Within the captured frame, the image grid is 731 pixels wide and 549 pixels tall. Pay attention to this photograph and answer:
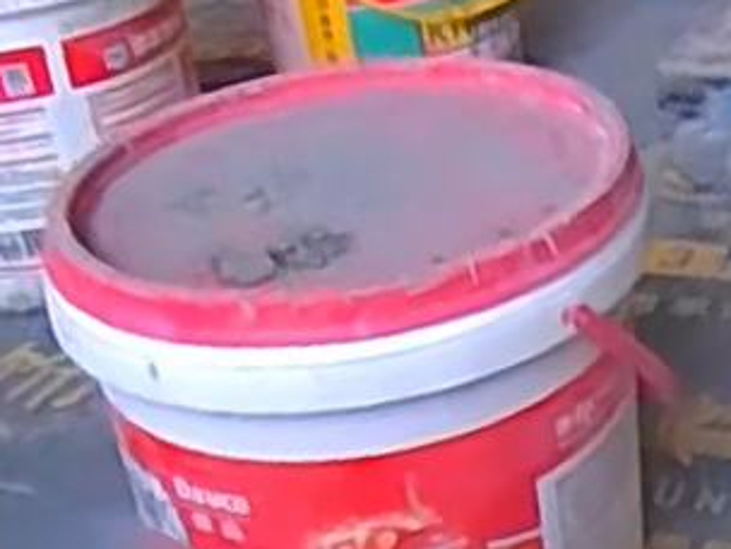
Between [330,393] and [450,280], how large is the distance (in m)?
0.075

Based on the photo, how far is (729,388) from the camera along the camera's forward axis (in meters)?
1.226

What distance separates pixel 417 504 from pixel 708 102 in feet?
2.852

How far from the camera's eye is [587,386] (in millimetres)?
802

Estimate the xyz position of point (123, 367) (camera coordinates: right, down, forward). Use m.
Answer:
(-0.110, 0.043, 0.769)

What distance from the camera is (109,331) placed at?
76.6 cm

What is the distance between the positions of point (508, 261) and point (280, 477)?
0.157 metres

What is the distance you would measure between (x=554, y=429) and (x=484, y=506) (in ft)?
0.171

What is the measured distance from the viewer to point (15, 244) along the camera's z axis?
1433 mm

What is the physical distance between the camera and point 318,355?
2.392 feet

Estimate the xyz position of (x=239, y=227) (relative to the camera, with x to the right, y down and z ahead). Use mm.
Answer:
(-63, -24, 835)

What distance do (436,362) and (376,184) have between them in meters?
0.159

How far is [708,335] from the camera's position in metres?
1.289

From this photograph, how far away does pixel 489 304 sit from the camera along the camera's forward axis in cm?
73.5

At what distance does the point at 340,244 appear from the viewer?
0.807 m

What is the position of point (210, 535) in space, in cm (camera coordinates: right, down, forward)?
(-7.6, 13.2, 82.9)

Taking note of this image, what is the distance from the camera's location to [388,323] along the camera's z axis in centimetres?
72.6
